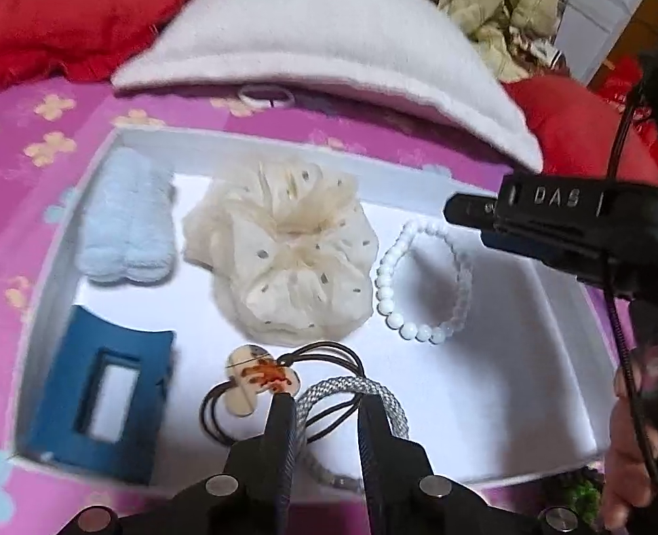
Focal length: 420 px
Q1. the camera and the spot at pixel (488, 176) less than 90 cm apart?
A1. yes

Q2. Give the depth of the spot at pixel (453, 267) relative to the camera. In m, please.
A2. 0.287 m

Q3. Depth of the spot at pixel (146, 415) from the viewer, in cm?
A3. 14.0 cm

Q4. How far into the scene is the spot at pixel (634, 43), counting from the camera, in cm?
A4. 91.9 cm

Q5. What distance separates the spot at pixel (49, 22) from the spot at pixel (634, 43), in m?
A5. 1.463 m

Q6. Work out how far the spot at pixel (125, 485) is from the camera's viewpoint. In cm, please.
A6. 12.0 cm

